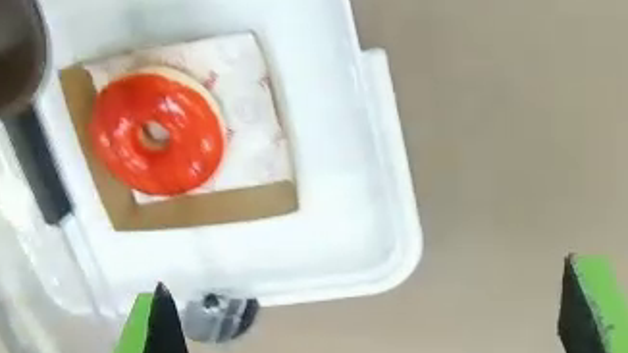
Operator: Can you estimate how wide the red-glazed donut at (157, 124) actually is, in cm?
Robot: The red-glazed donut at (157, 124): about 9.1 cm.
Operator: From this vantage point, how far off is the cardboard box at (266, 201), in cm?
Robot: About 47.6 cm from the camera.
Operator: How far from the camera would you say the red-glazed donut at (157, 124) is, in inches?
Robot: About 18.0 in from the camera.
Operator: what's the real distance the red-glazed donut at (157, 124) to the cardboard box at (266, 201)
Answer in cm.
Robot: Somewhere around 9.2 cm.
